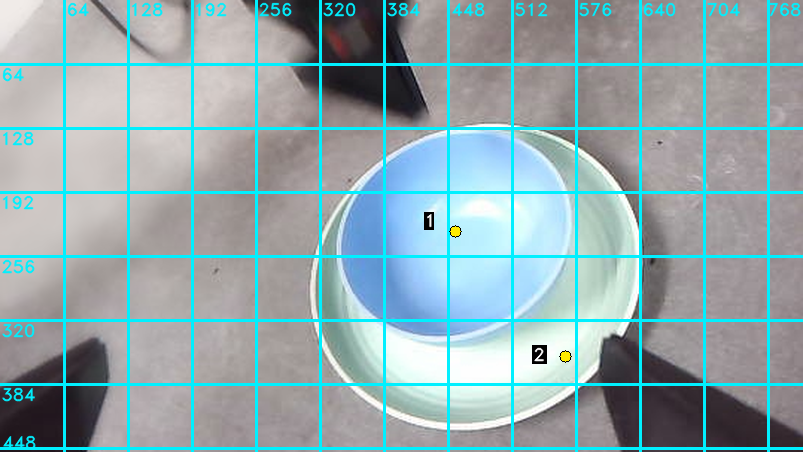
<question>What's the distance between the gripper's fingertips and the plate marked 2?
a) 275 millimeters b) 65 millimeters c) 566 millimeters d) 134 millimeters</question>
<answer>a</answer>
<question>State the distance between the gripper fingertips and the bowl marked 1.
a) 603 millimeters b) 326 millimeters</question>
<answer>b</answer>
